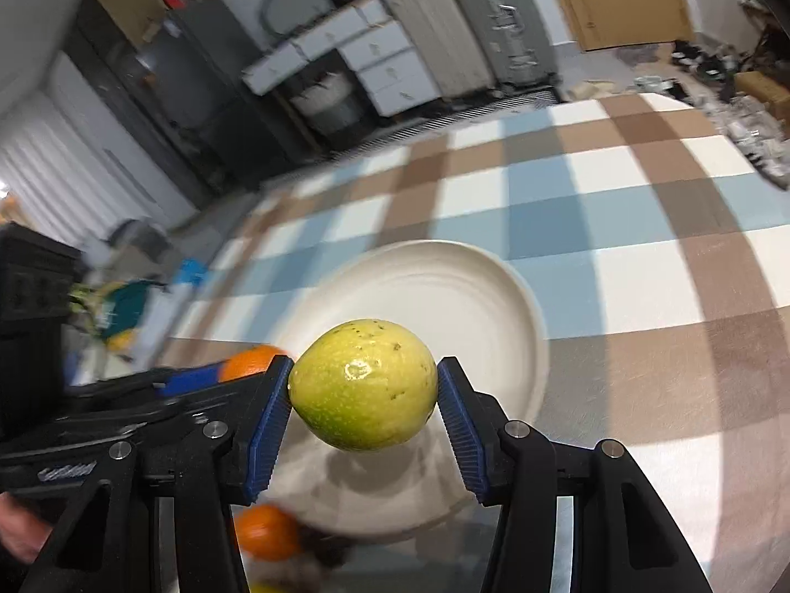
Q: For a two-finger grasp, how wide is the guava at pixel (363,384)? Give it in centimeters. Use a full sentence.
A: Measured across, the guava at pixel (363,384) comes to 4.8 cm.
Q: What's the depth of the guava at pixel (363,384) in this frame? Give it in centimeters. Use a full sentence.
A: Along the camera's viewing axis, the guava at pixel (363,384) is 10.1 cm out.
